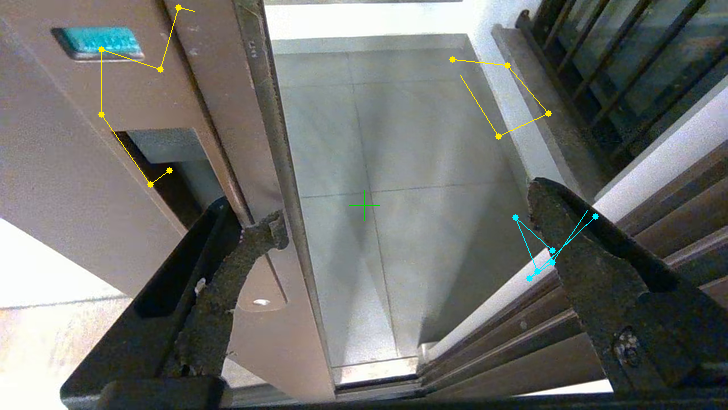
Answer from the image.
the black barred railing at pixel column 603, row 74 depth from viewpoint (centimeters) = 104.3
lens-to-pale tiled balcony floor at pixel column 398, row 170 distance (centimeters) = 135.3
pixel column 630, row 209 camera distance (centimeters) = 30.8
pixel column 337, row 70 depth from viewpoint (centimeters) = 156.6
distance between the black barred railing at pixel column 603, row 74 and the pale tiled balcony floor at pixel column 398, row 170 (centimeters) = 69.0
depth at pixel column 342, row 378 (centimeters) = 104.5
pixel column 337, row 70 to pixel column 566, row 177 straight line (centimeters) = 100.1
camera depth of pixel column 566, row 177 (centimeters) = 105.3
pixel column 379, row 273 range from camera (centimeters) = 118.2
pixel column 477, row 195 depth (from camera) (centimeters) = 131.7
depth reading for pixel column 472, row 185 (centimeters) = 133.3
